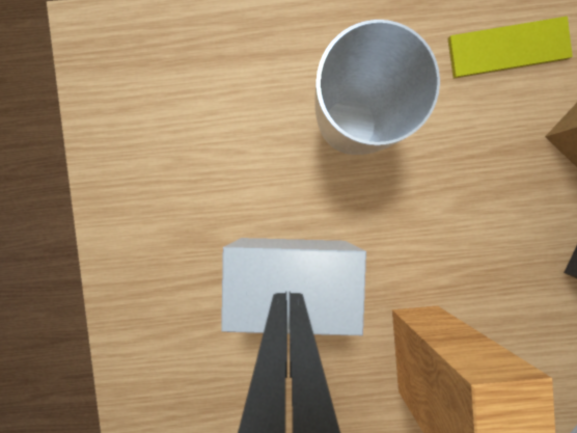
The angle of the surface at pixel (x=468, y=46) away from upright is 90°.
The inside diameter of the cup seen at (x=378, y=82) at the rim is 6.2 cm.
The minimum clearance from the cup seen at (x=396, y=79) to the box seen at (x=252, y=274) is 5.8 cm.
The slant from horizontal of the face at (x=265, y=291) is 0°.
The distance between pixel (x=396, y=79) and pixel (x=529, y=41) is 12.8 cm.
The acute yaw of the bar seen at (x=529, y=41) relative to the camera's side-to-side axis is 9°.
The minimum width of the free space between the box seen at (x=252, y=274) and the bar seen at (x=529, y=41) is 15.2 cm.
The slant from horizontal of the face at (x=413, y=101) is 85°.
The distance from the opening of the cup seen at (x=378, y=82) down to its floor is 6.9 cm.
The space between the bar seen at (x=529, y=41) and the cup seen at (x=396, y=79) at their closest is 6.5 cm.
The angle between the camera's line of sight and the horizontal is 89°.
